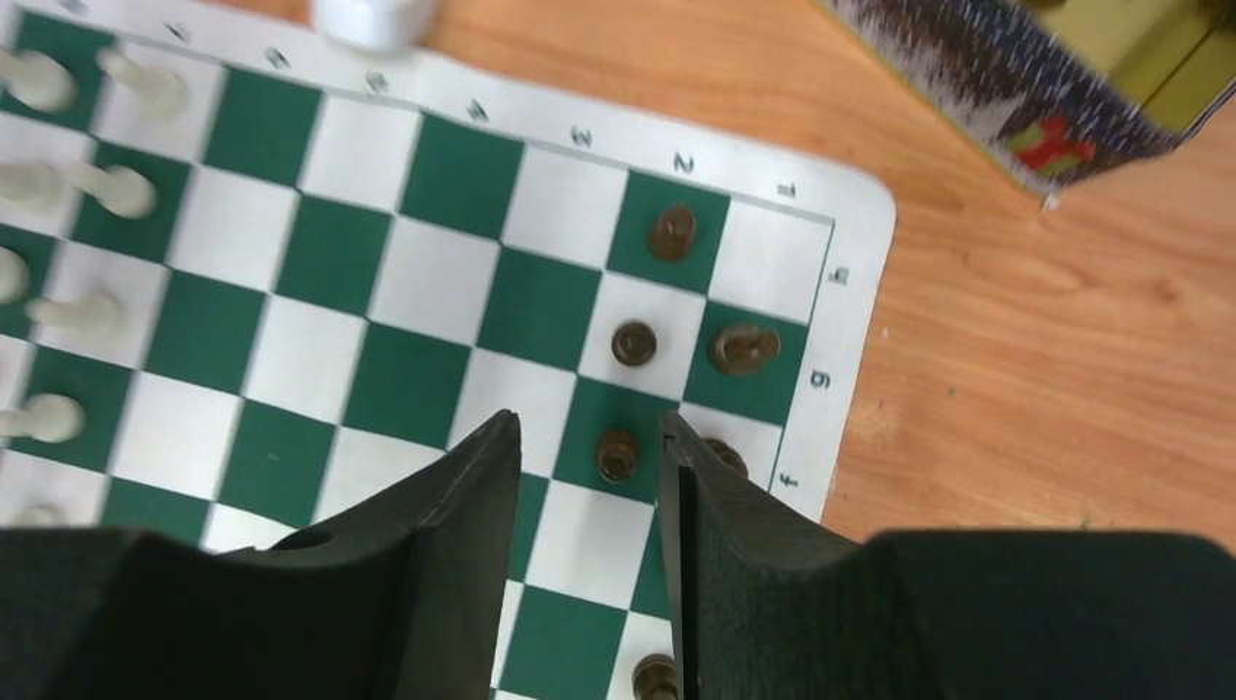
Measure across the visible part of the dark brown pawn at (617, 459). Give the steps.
Actual size ≈ 1.8 cm
Edge pixels: (617, 429), (617, 481)
Size in the image = 481 − 429 = 52 px
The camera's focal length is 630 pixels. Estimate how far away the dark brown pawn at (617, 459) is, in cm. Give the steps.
Distance = focal length × actual size ÷ size in the image = 630 × 1.8 ÷ 52 = 21.8 cm
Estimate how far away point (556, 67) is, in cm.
22.1
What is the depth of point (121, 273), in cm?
21.5
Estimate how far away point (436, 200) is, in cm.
21.8
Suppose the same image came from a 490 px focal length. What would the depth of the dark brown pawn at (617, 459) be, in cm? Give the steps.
Distance = focal length × actual size ÷ size in the image = 490 × 1.8 ÷ 52 = 17.0 cm
